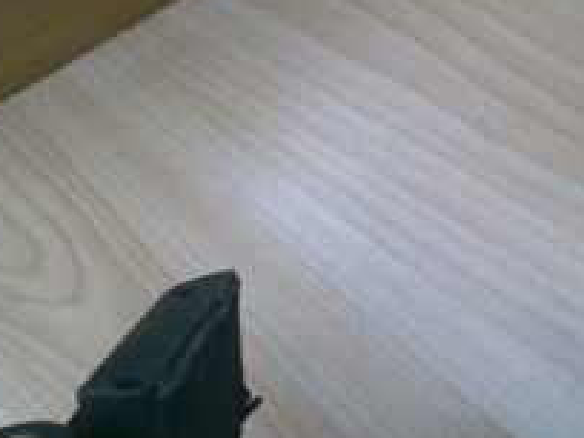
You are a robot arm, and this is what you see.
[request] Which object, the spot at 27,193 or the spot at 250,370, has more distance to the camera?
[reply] The spot at 27,193
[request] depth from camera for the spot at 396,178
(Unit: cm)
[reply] 15.5 cm
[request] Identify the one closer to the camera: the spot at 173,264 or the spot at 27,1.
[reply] The spot at 173,264
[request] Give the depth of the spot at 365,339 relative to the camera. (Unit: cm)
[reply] 13.2 cm
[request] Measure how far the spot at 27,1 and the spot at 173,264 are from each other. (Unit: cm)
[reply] 7.9 cm
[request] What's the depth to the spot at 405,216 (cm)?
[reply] 14.9 cm
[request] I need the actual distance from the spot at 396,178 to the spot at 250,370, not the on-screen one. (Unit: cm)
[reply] 6.0 cm
